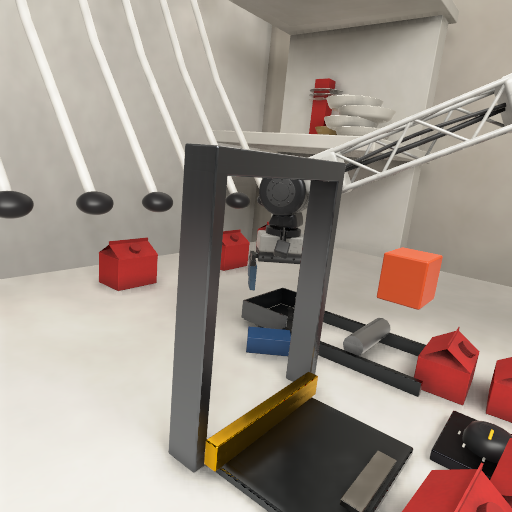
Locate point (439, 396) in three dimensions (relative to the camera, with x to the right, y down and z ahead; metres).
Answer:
(0.330, 0.253, 0.712)

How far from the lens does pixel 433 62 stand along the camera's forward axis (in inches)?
66.79

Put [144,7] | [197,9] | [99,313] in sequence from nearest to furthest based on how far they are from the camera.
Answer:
1. [99,313]
2. [197,9]
3. [144,7]

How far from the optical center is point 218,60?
2.201 meters

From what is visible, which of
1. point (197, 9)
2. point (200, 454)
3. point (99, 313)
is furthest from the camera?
point (197, 9)

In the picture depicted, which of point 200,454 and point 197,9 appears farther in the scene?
point 197,9

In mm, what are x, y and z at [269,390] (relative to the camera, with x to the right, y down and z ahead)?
(23, 231, 680)

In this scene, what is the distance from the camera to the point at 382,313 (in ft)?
3.655

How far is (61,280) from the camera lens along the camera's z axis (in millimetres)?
1121

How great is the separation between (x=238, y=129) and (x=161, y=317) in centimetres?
76.0

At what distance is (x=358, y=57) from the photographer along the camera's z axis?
189.4 centimetres

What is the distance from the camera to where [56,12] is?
4.990 ft

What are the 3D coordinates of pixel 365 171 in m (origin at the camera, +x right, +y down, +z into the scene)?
(0.536, -0.414, 1.940)

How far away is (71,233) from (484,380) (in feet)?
5.377

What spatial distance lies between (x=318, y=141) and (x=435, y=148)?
33.58 inches

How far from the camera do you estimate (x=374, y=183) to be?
1.919m

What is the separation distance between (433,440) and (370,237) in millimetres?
1453

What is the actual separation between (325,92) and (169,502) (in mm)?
1907

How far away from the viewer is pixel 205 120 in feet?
4.156

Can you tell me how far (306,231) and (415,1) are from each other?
4.659 ft

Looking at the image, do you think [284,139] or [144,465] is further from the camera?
[284,139]

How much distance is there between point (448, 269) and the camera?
2.010 metres
